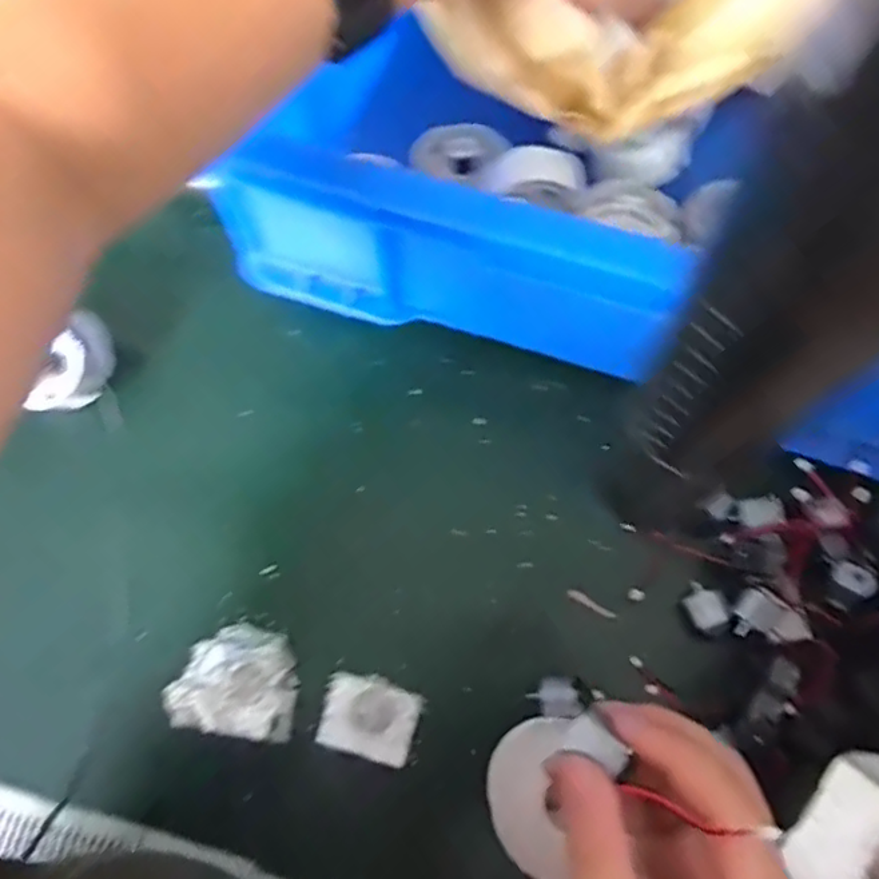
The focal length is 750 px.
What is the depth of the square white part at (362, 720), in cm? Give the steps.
Edge pixels: (324, 700), (415, 729)
Physical size ~ 4.9 cm
Apparent size = sqrt((415 - 324)**2 + (729 - 700)**2) = 96 px
Depth = focal length * physical size / apparent size = 750 * 4.9 / 96 = 38.3 cm
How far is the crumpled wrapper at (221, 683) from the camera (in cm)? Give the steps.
Edge pixels: (162, 690), (297, 690)
Physical size ~ 7.1 cm
Apparent size = 297 - 162 = 135 px
Depth = focal length * physical size / apparent size = 750 * 7.1 / 135 = 39.4 cm
